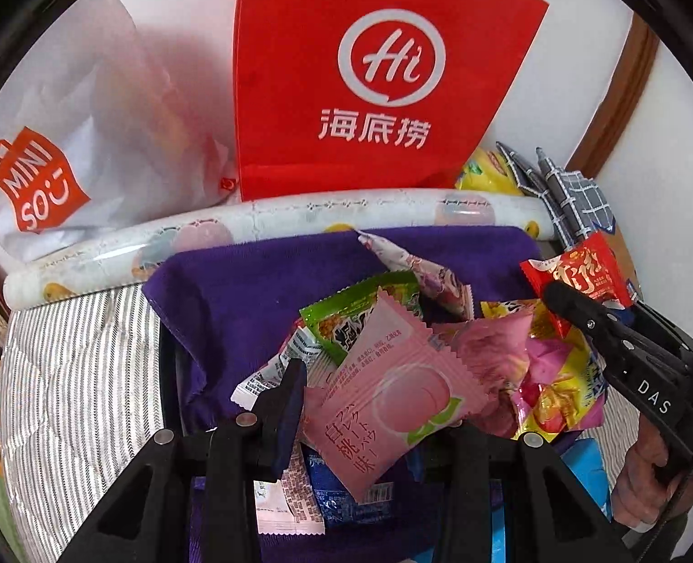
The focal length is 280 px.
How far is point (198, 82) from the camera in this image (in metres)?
0.208

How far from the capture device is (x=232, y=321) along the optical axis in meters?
0.175

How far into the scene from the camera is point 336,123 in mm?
194

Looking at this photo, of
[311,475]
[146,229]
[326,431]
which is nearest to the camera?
[326,431]

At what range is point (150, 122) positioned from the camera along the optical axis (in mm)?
135

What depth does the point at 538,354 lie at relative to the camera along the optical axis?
0.144 meters

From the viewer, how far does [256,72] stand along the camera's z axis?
14.3 cm

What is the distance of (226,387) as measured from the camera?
149 mm

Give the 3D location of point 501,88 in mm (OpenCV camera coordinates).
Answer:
(136, -174, 175)

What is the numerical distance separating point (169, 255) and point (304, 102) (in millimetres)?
144

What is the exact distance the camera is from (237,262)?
17.6 centimetres

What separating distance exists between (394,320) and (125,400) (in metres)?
0.183

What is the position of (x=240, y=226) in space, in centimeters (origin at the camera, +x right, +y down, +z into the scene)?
(-7.1, -3.8, 17.8)

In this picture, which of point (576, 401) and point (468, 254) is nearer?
point (576, 401)

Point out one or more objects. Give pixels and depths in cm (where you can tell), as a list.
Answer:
- red paper bag (388, 100): 18.3 cm
- fruit-printed roll (298, 210): 19.2 cm
- purple cloth (234, 295): 18.1 cm
- white bag (38, 187)
- pink peach packet (388, 382): 8.0 cm

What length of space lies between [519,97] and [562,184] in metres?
0.185

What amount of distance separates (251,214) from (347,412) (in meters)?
0.147
